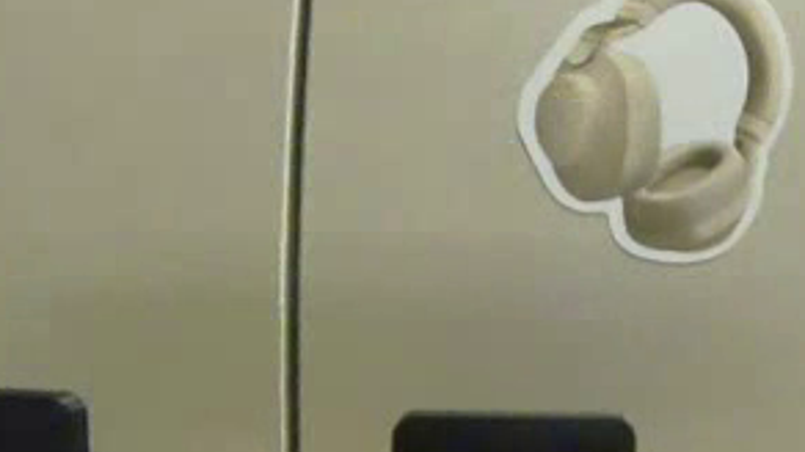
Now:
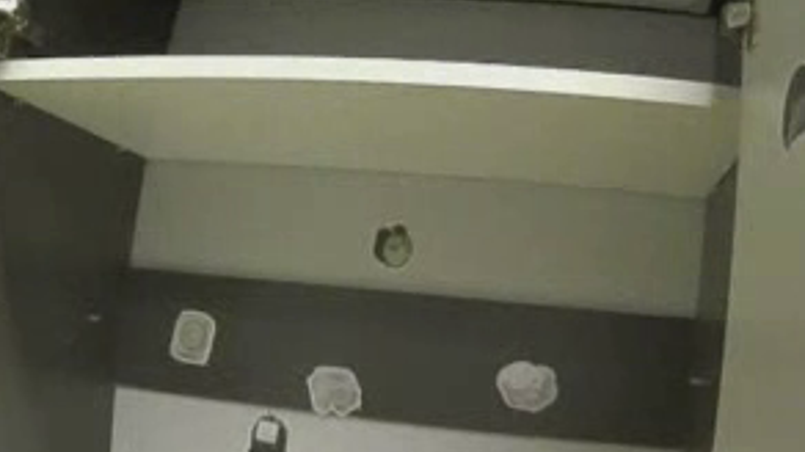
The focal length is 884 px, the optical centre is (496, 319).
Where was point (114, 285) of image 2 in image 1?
out of view
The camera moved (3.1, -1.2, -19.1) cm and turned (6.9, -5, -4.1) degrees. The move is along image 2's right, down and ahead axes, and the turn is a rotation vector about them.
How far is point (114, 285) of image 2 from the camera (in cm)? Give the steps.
Same point in image 1: out of view, so can't triangulate
Depth by eye ≈ 69.7 cm
